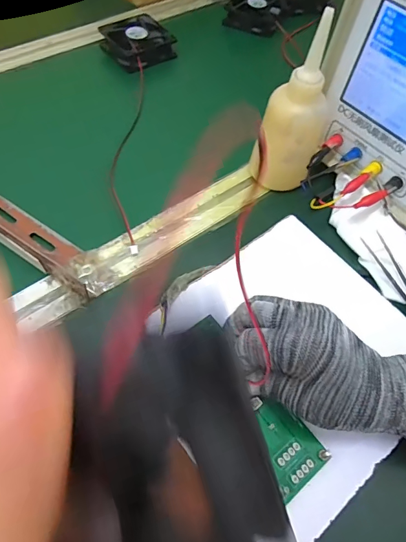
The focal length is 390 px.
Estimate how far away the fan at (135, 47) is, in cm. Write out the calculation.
Edge pixels: (105, 52), (169, 33)
Real span ≈ 9.2 cm
Span in pixels = √((169 − 105)² + (52 − 33)²) = 67 px
Distance from the camera = focal length × real span / span in pixels = 390 × 9.2 / 67 = 53.6 cm
